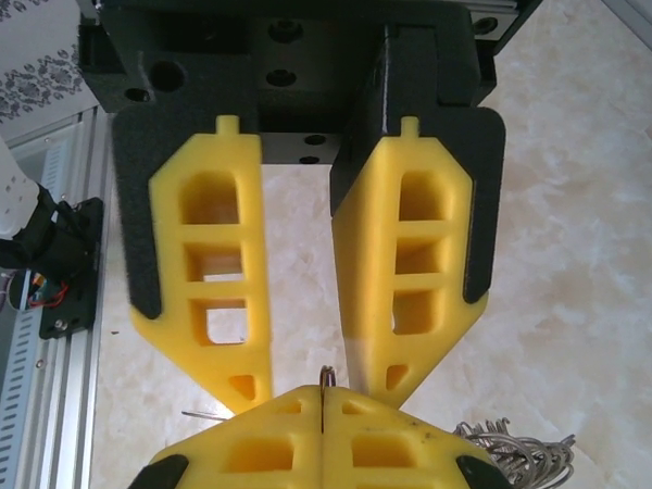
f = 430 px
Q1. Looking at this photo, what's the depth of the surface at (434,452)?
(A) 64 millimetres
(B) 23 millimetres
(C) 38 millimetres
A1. (A) 64 millimetres

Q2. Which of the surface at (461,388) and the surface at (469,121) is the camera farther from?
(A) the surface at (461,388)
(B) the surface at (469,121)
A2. (A) the surface at (461,388)

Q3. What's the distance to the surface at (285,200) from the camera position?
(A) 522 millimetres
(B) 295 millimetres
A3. (A) 522 millimetres

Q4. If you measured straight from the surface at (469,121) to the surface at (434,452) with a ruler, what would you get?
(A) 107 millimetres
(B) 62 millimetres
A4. (B) 62 millimetres

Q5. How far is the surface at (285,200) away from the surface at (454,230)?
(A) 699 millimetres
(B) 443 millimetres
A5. (B) 443 millimetres

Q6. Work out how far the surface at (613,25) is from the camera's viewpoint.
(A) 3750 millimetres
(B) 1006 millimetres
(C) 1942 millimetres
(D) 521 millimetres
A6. (D) 521 millimetres

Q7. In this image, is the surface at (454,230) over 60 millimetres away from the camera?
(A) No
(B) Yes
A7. (B) Yes

